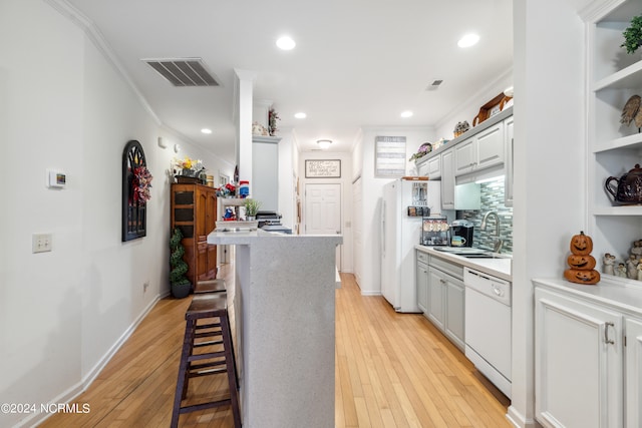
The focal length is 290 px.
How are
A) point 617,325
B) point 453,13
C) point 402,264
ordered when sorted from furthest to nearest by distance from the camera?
point 402,264, point 453,13, point 617,325

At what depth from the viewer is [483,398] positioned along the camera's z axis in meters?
2.07

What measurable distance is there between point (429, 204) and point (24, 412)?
4142 millimetres

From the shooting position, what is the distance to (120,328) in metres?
2.96

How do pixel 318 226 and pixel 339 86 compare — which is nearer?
pixel 339 86

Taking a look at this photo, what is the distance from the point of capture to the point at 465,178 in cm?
328

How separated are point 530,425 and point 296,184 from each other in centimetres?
483

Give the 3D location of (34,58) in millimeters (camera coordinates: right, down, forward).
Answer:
(-1801, -978, 1820)

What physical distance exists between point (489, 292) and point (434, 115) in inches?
117

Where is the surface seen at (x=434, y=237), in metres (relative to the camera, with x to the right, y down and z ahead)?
(1.52, 0.31, 3.87)

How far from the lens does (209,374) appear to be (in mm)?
2021

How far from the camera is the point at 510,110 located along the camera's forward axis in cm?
247

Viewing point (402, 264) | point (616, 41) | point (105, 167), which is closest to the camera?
point (616, 41)

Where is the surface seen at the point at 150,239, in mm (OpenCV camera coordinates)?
(-2423, 357, 4125)

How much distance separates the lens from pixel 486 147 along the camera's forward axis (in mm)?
2830

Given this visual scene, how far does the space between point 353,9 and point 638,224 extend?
2264mm

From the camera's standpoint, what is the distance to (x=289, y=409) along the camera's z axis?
4.50ft

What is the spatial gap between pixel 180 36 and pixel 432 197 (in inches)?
132

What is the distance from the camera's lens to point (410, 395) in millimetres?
2104

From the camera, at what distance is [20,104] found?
5.71 ft

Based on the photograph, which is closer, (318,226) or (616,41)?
(616,41)

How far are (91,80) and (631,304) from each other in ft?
12.1

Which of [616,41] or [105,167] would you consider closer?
[616,41]
